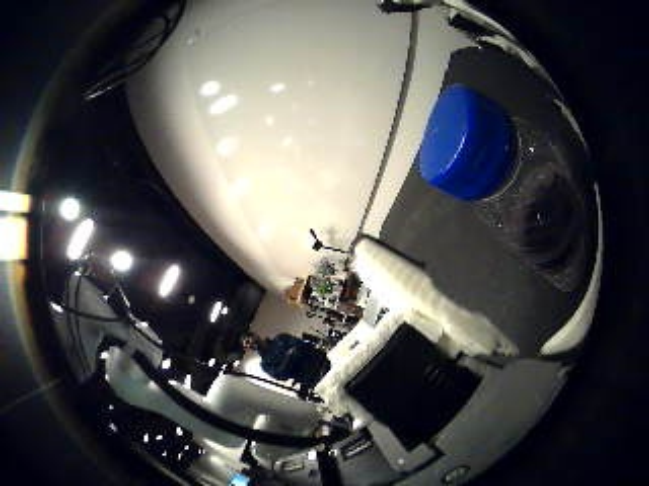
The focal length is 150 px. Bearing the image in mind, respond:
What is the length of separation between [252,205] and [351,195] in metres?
1.040

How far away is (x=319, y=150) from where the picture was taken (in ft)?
2.792

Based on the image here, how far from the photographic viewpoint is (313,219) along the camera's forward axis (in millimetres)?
1411

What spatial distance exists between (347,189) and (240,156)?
87.0 centimetres

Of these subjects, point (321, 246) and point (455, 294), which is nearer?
point (455, 294)

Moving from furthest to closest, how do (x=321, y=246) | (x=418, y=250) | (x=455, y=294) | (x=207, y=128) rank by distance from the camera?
(x=321, y=246), (x=207, y=128), (x=418, y=250), (x=455, y=294)

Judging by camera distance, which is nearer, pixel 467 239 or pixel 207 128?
pixel 467 239

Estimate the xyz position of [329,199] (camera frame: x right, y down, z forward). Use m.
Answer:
(0.049, -0.298, 1.150)

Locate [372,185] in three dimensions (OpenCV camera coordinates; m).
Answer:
(0.304, -0.337, 0.926)

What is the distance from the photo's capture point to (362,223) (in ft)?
4.057

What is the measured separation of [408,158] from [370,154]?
0.207 m

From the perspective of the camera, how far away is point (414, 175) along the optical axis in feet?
2.125

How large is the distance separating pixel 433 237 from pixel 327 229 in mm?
1126

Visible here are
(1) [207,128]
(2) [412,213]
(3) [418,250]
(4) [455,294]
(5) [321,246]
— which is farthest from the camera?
(5) [321,246]

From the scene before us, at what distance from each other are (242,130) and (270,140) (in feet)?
0.768

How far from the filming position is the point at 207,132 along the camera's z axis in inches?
35.95

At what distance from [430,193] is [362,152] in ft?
1.604

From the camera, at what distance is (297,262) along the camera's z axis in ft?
7.577

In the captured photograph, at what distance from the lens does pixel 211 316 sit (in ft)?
10.152

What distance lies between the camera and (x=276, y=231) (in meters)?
1.791

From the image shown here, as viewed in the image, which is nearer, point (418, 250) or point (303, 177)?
point (418, 250)

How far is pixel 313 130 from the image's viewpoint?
75.4 centimetres

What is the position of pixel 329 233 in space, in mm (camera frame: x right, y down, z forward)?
(63, -55, 1506)
